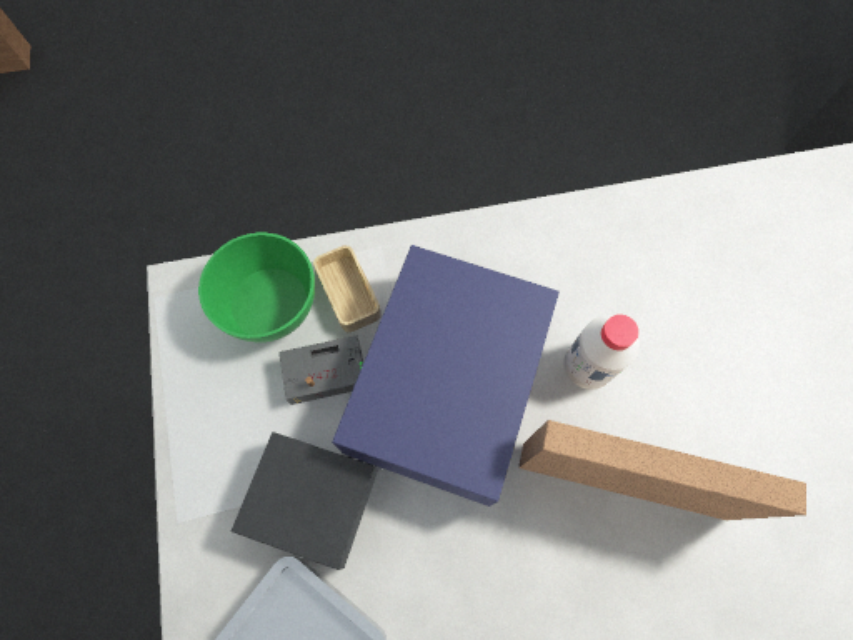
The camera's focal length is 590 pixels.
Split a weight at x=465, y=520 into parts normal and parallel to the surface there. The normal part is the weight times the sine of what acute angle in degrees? 90 deg.
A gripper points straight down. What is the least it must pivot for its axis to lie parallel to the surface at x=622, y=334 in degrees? 89 deg.
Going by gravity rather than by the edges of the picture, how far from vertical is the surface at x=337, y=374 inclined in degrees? 90 deg.
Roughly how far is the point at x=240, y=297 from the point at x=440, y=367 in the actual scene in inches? 10 inches.
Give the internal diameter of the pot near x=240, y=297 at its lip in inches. 4 inches.
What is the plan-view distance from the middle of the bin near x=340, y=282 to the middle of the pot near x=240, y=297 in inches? 3 inches.
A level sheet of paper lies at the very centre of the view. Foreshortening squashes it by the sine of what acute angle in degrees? 70 deg.
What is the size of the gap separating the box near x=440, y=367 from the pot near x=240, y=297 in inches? 3 inches.
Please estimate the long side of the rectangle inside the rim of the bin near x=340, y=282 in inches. 3 inches.
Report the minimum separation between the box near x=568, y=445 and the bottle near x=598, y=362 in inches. 3 inches.
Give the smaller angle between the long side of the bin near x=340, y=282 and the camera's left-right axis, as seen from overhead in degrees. 64 deg.
